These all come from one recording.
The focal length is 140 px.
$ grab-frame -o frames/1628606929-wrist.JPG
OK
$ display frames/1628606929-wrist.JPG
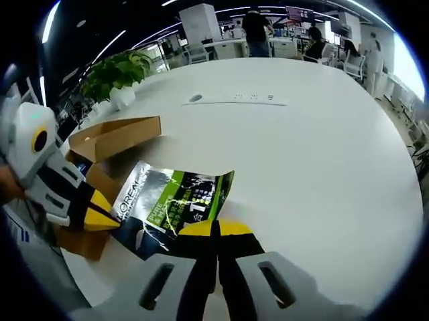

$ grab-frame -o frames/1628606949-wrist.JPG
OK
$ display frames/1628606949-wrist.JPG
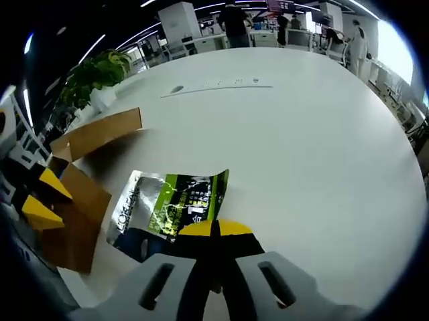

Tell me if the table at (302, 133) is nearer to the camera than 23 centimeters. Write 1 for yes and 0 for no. 1
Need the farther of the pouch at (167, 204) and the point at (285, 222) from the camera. the pouch at (167, 204)
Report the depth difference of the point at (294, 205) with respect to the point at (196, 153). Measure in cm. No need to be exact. roughly -7 centimeters
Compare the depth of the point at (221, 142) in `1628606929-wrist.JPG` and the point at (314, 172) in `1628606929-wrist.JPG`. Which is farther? the point at (221, 142) in `1628606929-wrist.JPG`
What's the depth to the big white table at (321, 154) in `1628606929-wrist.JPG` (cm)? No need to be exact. roughly 18 centimeters
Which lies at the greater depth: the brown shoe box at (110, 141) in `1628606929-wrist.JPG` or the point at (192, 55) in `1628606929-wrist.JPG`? the point at (192, 55) in `1628606929-wrist.JPG`
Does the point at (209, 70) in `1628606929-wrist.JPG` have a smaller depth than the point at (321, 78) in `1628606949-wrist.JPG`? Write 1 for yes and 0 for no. 0
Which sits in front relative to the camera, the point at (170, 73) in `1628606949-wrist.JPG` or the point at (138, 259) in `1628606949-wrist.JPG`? the point at (138, 259) in `1628606949-wrist.JPG`
